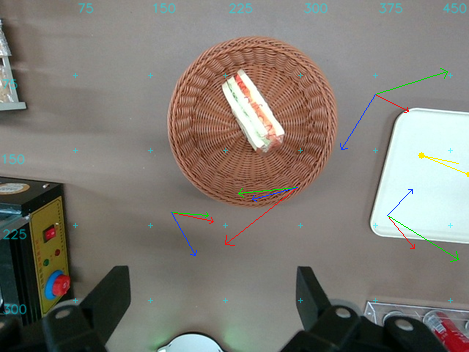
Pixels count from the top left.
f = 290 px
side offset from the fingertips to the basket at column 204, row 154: left by 2 inches
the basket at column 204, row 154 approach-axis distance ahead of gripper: 16 inches
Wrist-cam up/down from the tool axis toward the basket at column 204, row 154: up
